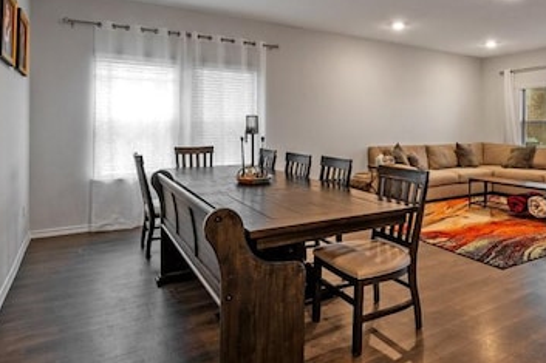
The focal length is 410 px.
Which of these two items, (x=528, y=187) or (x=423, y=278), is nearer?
(x=423, y=278)

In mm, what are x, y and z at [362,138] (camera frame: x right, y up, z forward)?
(1487, 718, 6478)

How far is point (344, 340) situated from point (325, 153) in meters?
3.99

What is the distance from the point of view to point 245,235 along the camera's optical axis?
1845mm

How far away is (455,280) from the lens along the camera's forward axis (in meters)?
3.12

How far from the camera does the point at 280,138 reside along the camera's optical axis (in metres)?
5.70

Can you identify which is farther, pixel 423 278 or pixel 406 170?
pixel 423 278

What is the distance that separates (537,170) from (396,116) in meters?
2.49

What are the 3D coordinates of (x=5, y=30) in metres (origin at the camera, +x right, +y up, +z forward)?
(-1.75, 1.04, 2.96)

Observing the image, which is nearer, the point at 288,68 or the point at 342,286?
the point at 342,286

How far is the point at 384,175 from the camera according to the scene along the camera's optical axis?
2.61 meters

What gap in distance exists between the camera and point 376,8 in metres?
4.57

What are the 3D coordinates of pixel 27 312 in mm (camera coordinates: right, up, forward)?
(-1493, -786, 3015)

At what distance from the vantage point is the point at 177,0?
468 centimetres

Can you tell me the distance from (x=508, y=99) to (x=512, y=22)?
2559mm

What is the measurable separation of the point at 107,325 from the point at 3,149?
1436 mm

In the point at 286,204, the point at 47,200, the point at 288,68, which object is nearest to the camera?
the point at 286,204

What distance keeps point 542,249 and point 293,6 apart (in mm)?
3729

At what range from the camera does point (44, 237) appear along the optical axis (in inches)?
187

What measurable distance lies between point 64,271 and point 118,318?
1136mm

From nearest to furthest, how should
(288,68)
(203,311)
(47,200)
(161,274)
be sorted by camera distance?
(203,311), (161,274), (47,200), (288,68)

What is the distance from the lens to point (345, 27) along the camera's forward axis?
5536 millimetres

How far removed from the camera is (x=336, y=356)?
2.25m
